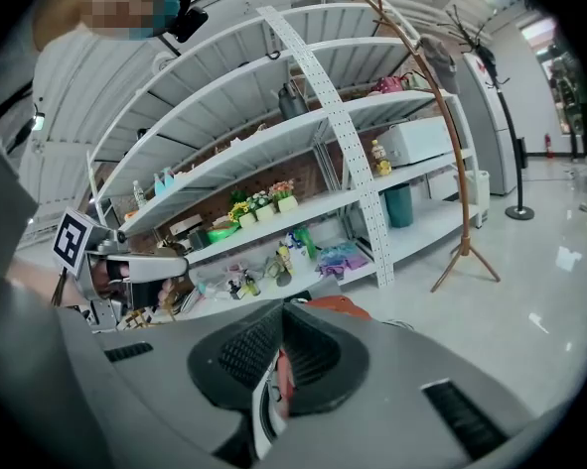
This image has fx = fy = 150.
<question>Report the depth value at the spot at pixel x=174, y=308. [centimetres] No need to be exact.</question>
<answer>Around 99 centimetres.</answer>
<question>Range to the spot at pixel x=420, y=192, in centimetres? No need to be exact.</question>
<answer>Around 130 centimetres.</answer>
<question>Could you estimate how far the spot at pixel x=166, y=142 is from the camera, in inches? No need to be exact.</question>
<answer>Around 30 inches.</answer>
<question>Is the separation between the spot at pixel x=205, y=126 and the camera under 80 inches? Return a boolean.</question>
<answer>True</answer>
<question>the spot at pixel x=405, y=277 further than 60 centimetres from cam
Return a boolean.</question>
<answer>True</answer>
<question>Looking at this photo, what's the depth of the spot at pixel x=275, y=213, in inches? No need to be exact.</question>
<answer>Around 40 inches.</answer>
